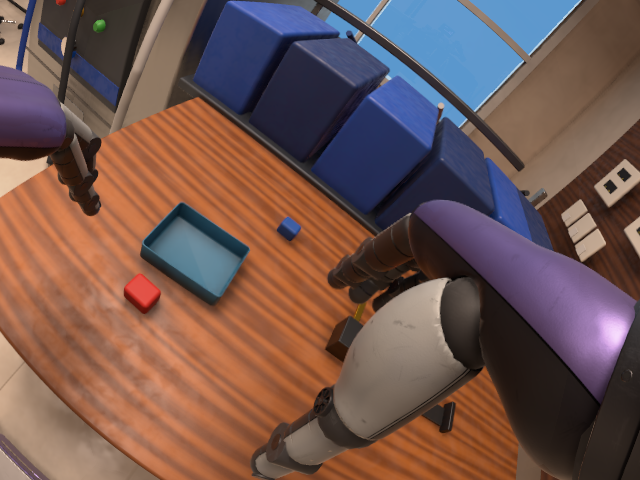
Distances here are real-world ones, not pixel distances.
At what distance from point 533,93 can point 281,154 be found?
3.35m

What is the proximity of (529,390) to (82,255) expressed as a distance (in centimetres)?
69.5

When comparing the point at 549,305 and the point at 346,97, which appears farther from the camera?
the point at 346,97

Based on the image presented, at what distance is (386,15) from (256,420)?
3.76m

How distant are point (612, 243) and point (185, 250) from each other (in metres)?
2.00

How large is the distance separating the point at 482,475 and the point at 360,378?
3.179 ft

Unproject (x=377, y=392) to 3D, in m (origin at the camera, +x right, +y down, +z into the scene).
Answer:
(0.024, 0.065, 0.129)

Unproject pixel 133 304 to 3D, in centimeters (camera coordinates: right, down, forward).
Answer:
(-34.2, 11.8, 53.5)

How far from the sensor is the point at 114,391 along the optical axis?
1.440ft

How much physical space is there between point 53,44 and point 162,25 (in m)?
0.86

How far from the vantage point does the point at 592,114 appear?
2.49m

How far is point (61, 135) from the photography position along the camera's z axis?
193 mm

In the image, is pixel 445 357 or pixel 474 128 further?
pixel 474 128

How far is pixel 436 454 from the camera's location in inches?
27.25

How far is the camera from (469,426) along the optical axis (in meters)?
0.81

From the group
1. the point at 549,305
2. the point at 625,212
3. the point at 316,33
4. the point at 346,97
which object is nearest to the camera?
the point at 549,305

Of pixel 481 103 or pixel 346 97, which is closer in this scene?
pixel 346 97

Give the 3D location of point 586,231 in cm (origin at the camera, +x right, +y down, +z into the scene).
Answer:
(151.4, -4.8, 145.8)

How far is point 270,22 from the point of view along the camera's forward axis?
83.9 centimetres

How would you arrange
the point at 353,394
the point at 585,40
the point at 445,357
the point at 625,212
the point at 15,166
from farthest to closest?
the point at 585,40, the point at 625,212, the point at 15,166, the point at 353,394, the point at 445,357

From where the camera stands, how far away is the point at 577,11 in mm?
2065

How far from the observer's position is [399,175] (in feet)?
3.13

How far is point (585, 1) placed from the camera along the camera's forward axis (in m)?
1.96
